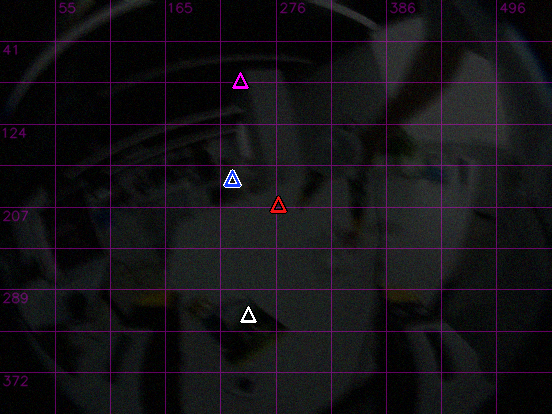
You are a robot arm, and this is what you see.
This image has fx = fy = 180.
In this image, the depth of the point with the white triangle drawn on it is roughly 1 foot.
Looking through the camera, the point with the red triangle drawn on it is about 3 feet away.
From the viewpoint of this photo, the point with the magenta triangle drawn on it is 9 feet away.
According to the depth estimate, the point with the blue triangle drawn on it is 9 feet from the camera.
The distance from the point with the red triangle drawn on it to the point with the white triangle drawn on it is 2 feet.
